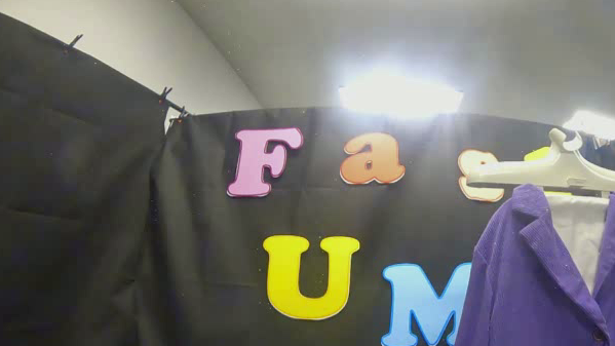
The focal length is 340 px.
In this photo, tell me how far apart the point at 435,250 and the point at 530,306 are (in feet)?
2.109

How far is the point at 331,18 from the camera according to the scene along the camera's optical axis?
224.3cm

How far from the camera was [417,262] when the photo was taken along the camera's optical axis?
101.9 cm

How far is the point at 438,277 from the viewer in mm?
974

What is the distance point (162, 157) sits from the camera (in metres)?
1.282

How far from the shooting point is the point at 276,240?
115.0cm

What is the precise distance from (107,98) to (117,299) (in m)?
0.815

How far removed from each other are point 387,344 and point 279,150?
0.903m

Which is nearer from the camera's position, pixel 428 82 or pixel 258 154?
pixel 258 154

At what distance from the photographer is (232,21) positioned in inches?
89.62

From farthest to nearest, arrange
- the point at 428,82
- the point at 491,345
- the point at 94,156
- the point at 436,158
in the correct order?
the point at 428,82 > the point at 436,158 > the point at 94,156 > the point at 491,345

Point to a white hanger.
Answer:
(562, 171)

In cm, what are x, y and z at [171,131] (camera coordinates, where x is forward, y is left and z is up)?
(135.6, 57.0, 23.0)

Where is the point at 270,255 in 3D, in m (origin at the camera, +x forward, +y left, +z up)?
(1.126, 0.131, -0.319)

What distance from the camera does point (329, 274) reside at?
3.501 feet

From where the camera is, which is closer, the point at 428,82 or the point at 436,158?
the point at 436,158

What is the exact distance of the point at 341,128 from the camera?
4.380 feet

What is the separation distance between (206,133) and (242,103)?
177.7cm

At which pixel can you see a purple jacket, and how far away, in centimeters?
(555, 330), 35.5 centimeters
